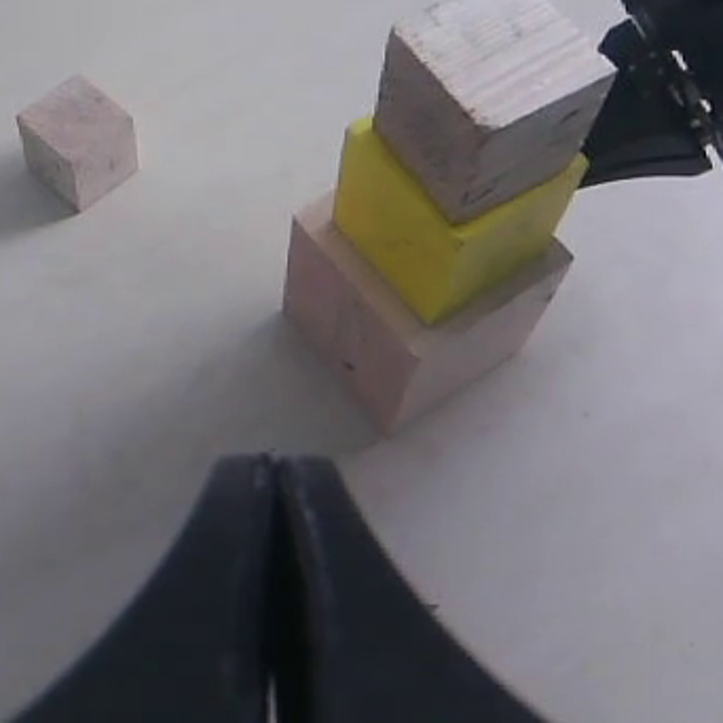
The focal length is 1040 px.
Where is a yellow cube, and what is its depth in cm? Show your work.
Pixel: (438, 263)
Edge pixels: (334, 210), (547, 246)
Span in pixels = √((547 − 334)² + (246 − 210)²) = 216 px
Physical span ≈ 8.0 cm
Distance = focal length × physical span / span in pixels = 1040 × 8.0 / 216 = 38.5 cm
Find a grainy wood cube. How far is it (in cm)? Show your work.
Pixel: (77, 134)
Edge pixels: (46, 96), (112, 186)
Span in pixels = √((112 − 46)² + (186 − 96)²) = 112 px
Physical span ≈ 5.2 cm
Distance = focal length × physical span / span in pixels = 1040 × 5.2 / 112 = 48.3 cm
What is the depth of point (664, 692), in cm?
40.2
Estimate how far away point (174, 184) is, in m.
0.514
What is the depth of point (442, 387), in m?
0.443
